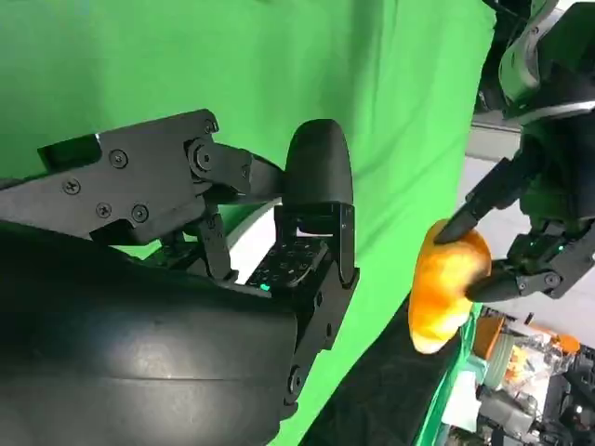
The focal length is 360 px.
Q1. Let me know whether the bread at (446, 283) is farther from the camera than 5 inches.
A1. Yes.

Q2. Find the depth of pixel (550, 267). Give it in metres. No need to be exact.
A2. It's about 0.24 metres away.

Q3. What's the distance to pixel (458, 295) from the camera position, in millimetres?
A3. That's 265 millimetres.

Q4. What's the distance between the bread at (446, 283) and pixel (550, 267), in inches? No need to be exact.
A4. About 3 inches, straight-line.

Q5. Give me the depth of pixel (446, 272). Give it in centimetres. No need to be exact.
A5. Pixel (446, 272) sits about 26 centimetres away.

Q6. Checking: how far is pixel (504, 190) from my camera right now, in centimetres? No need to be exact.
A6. Pixel (504, 190) sits about 25 centimetres away.

